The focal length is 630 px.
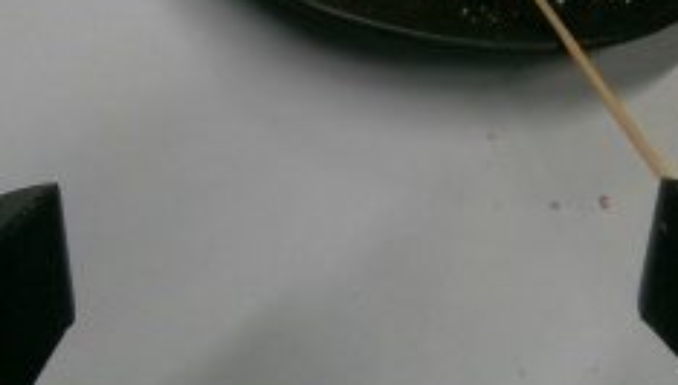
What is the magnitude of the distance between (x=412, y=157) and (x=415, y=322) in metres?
0.048

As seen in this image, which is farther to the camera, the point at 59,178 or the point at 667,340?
the point at 59,178

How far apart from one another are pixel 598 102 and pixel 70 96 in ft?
0.521

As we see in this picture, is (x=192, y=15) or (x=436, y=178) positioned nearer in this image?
(x=436, y=178)

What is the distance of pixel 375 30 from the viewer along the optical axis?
6.76 inches

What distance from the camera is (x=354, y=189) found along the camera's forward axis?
0.560ft

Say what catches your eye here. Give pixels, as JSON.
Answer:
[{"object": "skewer", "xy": [575, 53]}]

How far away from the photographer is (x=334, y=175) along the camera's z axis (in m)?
0.172

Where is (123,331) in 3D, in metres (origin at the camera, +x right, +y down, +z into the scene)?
(-0.050, 0.032, 0.143)

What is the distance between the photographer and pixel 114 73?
18.3 centimetres

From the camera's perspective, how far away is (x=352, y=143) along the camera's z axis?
0.179 m

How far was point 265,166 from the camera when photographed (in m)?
0.171

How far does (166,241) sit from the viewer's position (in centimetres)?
15.6

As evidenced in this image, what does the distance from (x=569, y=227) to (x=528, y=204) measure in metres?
0.012

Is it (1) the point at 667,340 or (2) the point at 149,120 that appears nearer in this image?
(1) the point at 667,340

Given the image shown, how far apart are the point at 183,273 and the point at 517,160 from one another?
0.098 metres

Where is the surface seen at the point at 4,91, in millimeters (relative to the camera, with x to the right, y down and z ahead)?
(-97, -30, 175)

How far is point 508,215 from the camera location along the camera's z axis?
0.173 meters
